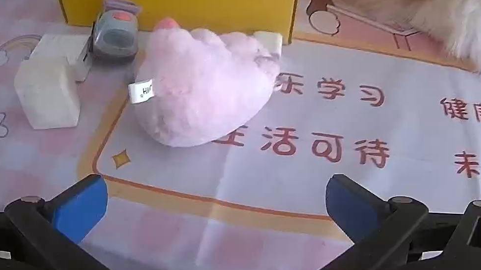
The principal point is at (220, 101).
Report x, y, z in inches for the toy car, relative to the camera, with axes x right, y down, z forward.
(-3.2, -1.9, 11.9)

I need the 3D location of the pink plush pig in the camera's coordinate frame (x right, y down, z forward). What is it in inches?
(-0.2, -0.1, 8.6)

